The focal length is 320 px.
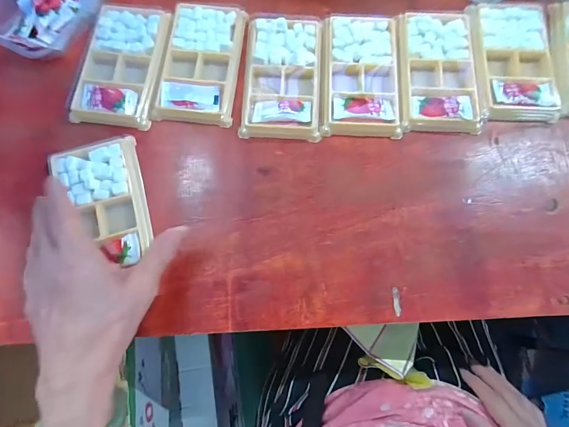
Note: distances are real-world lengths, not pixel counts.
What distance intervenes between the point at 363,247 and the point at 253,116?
16.6 centimetres

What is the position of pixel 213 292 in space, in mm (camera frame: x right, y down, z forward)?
(-63, 70, 282)

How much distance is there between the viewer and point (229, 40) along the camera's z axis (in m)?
0.34

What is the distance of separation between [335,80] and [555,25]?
0.25 m

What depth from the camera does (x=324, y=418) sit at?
0.35 meters

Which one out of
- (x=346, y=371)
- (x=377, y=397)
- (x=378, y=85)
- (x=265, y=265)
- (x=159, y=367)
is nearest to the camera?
(x=265, y=265)

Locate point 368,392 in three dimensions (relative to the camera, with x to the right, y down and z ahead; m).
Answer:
(0.098, 0.208, 0.365)

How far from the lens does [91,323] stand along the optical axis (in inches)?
8.34

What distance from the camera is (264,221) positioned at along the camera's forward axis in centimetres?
29.8

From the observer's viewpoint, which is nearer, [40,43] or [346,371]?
[40,43]

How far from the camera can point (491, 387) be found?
14.42 inches

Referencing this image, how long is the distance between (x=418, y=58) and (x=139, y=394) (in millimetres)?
527

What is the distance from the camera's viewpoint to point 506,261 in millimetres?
291

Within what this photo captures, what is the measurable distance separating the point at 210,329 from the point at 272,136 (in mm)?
191

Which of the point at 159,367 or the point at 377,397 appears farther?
the point at 159,367

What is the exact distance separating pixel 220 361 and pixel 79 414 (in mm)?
517

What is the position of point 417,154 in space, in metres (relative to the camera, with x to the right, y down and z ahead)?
(0.132, -0.058, 0.312)

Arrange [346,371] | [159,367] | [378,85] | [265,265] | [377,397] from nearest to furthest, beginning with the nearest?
[265,265] < [378,85] < [377,397] < [346,371] < [159,367]

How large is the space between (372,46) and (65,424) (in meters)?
0.41

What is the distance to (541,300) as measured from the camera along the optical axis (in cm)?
28.0

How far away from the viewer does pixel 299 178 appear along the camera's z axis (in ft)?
1.01

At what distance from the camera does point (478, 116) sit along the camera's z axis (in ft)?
1.01
